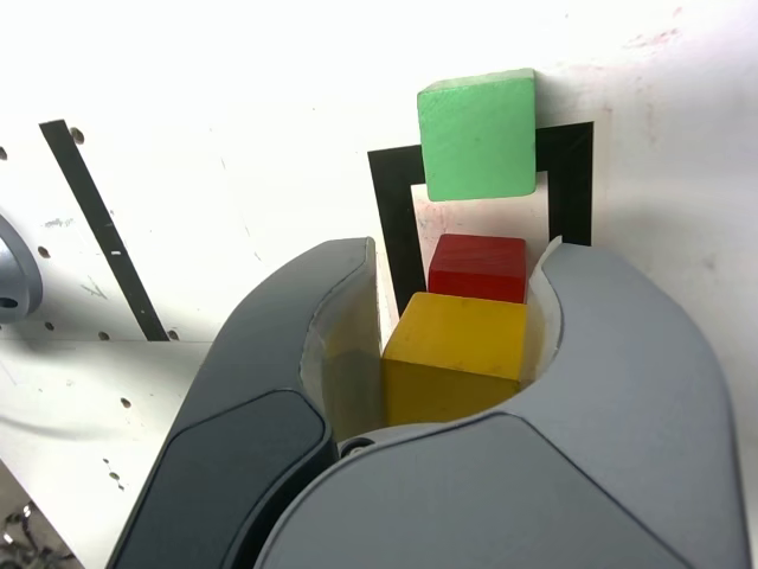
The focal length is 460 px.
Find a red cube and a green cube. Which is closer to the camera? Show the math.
Red cube: at (479, 267), depth ~ 18.8 cm
Green cube: at (476, 134), depth ~ 16.3 cm
Comparison: 16.3 < 18.8
Closer: green cube
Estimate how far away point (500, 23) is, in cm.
17.8
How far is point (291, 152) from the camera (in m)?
0.228
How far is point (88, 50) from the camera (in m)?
0.231
